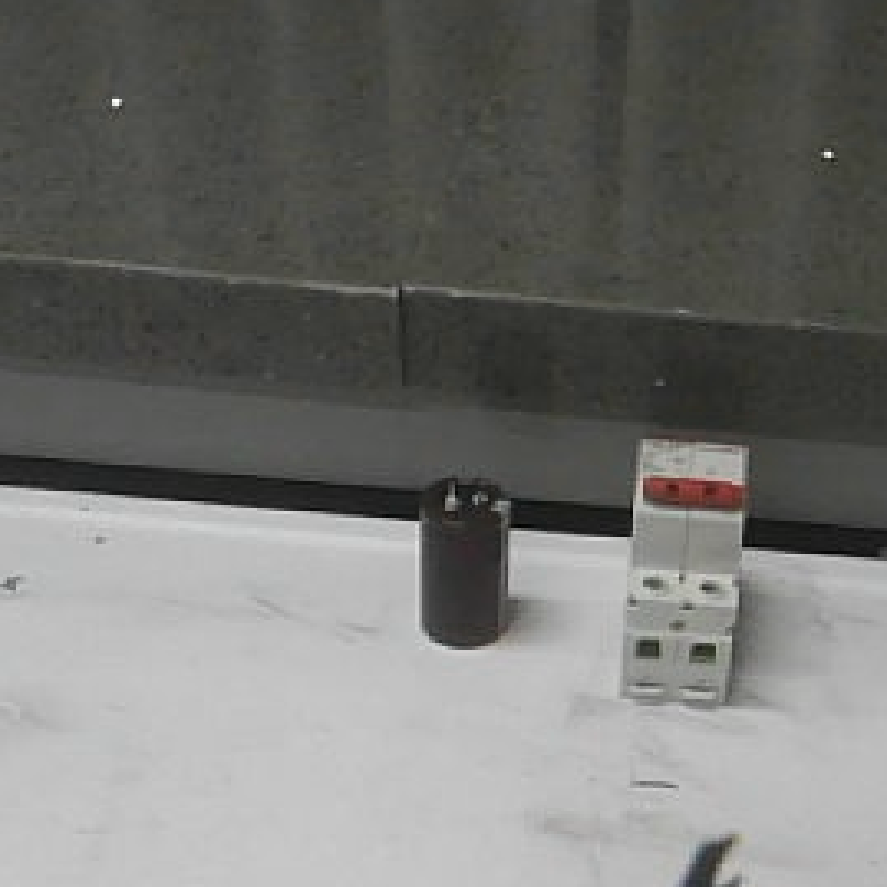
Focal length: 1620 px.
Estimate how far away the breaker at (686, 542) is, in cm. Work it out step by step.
Actual size ≈ 8.3 cm
Opposite edges: (674, 696), (694, 443)
Size in the image = √((694 - 674)² + (696 - 443)²) = 254 px
Distance = focal length × actual size / size in the image = 1620 × 8.3 / 254 = 52.9 cm
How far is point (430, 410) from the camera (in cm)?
58.8
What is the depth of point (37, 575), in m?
0.566
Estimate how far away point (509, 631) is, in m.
0.558
